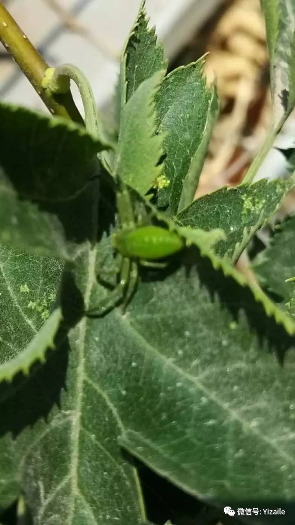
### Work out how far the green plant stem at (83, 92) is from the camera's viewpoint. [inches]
It's roughly 3.1 in from the lens.

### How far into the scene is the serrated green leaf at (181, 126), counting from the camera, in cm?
The depth is 9.4 cm.

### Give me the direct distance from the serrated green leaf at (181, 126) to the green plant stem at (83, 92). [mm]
About 18 mm apart.

